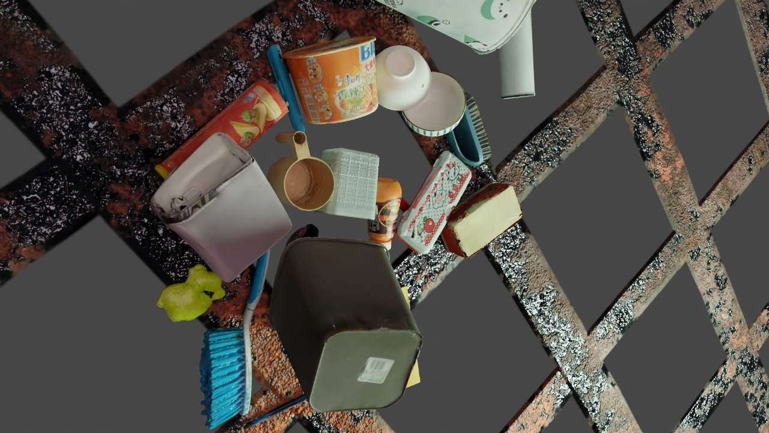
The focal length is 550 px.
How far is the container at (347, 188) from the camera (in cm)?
94.3
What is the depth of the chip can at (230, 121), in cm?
84.7
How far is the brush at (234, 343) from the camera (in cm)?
90.6
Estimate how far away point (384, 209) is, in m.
0.969
